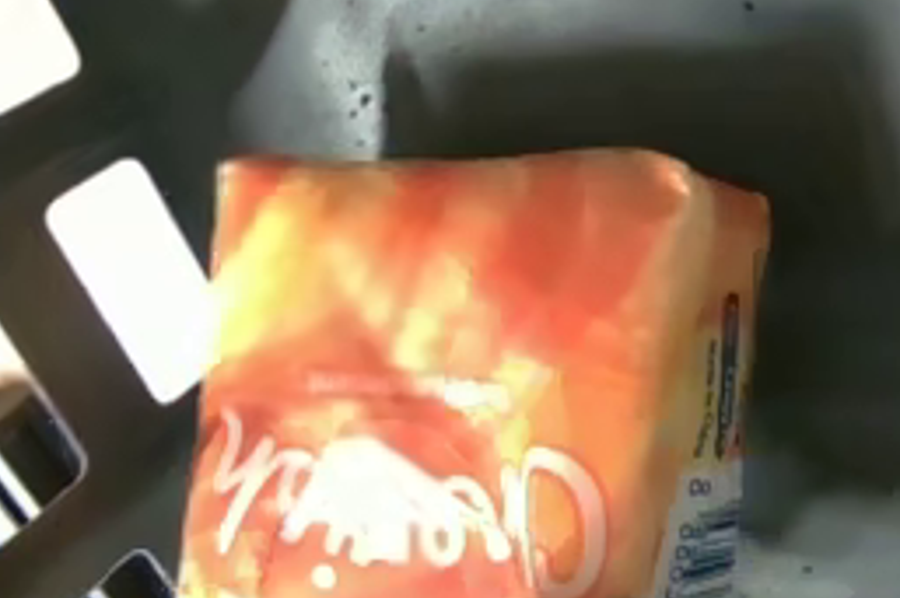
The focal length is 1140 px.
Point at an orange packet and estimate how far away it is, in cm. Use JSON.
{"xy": [453, 442], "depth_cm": 9.3}
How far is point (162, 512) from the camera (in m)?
0.124
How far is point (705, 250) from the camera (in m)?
0.094
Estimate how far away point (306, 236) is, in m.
0.100
